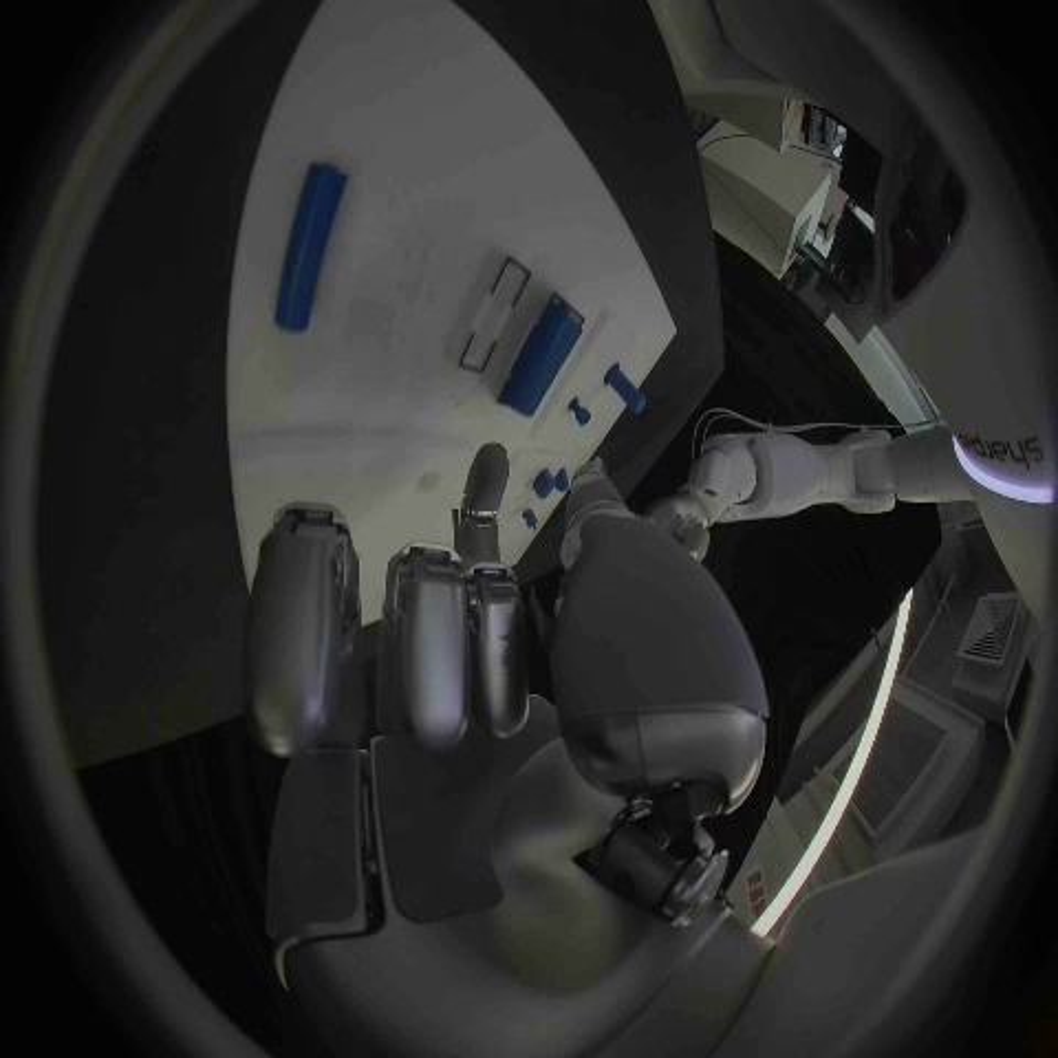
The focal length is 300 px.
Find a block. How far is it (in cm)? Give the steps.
Location: (543, 351)
Endpoints: (523, 346), (561, 369)
Size in the image = √((561 − 523)² + (369 − 346)²) = 44 px
True size ≈ 2.7 cm
Distance = focal length × true size ÷ size in the image = 300 × 2.7 ÷ 44 = 18.4 cm
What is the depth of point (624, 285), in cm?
20.7
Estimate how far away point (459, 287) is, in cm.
13.4
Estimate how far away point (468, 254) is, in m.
0.123
